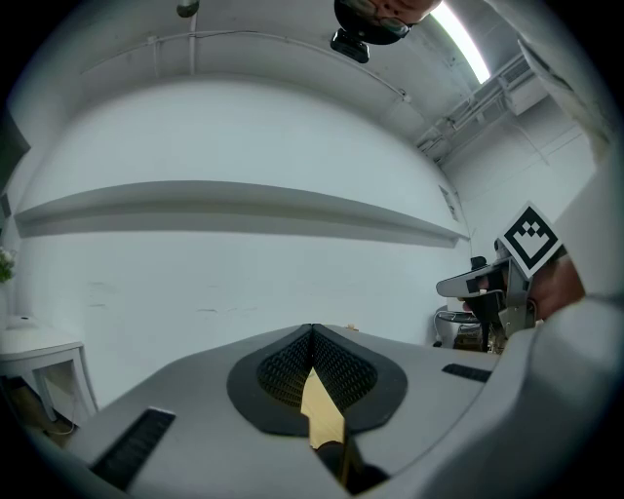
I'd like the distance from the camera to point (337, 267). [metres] 0.784 metres
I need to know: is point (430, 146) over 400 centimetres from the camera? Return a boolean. false
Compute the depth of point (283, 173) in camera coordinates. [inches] 25.2 inches
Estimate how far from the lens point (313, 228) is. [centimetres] 79.5 centimetres
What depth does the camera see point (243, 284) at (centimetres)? 58.7 centimetres
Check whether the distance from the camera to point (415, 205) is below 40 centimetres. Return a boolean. false
